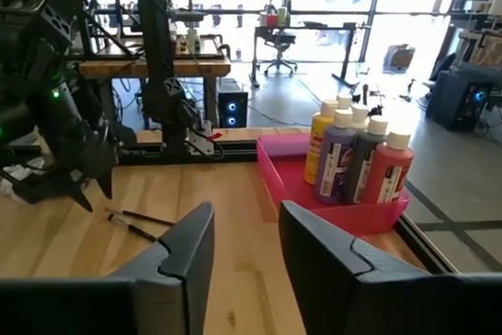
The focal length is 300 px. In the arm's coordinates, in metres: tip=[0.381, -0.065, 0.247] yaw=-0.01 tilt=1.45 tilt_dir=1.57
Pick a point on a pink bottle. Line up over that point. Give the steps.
Pink bottle: pixel (394, 154)
Where the gripper would land: below the picture
Gap right in the picture ~ 0.219 m
Gap up in the picture ~ 0.287 m
Picture right, in the arm's axes = (cos(yaw), sin(yaw)) = (cos(-0.01), sin(-0.01)) = (1.000, -0.010)
Picture up, in the arm's axes = (-sin(yaw), cos(yaw)) = (0.010, 1.000)
Move = gap right * picture right + gap up * picture up = 0.219 * (1.000, -0.010) + 0.287 * (0.010, 1.000) = (0.222, 0.285) m
Target = tip + move = (0.381, -0.065) + (0.222, 0.285) = (0.603, 0.220) m
Length of the move = sqrt(0.222**2 + 0.285**2) = 0.361 m
Lined up already (within 0.02 m)? 0.361 >= 0.02, so no
